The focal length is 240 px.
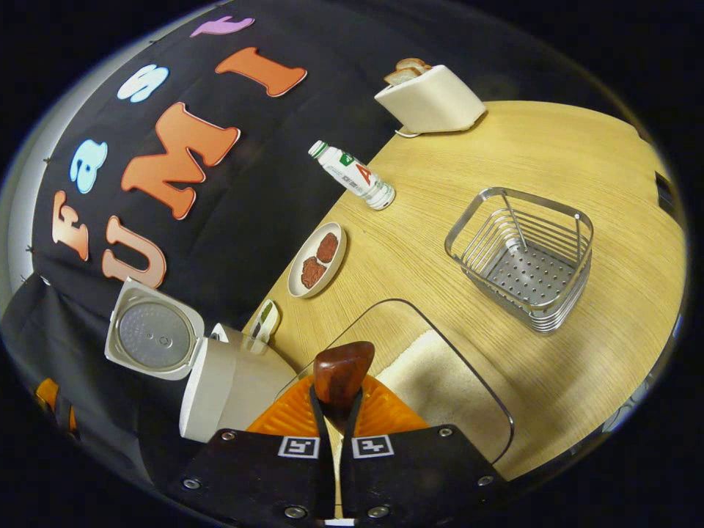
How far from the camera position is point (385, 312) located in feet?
1.013

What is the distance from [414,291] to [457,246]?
0.274ft

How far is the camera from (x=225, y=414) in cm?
22.1

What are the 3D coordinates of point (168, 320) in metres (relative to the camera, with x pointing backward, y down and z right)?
(-0.397, 0.144, -0.413)

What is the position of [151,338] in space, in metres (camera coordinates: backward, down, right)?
(-0.360, 0.192, -0.452)

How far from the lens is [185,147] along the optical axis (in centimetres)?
48.8

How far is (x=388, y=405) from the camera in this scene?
0.313ft

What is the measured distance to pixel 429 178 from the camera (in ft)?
1.265

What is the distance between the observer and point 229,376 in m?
0.238

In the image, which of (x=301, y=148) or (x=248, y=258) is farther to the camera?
(x=248, y=258)

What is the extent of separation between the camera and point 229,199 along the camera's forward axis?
0.633m

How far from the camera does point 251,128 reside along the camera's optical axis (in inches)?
21.21

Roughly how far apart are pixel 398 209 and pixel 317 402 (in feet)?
1.256

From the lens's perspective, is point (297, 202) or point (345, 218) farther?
point (297, 202)

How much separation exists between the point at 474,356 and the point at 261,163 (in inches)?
28.46

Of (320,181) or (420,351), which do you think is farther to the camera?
(320,181)

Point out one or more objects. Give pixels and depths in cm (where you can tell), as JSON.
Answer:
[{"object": "cooker", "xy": [215, 374], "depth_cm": 22.6}, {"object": "clear rice container", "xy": [447, 381]}, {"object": "small dish", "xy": [265, 319], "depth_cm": 62.2}, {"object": "wooden spoon", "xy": [342, 369], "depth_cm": 9.6}, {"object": "white toaster", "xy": [431, 100], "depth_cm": 30.9}, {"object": "metal wire chopstick holder", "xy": [526, 257]}]

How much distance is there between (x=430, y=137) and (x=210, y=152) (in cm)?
61.1
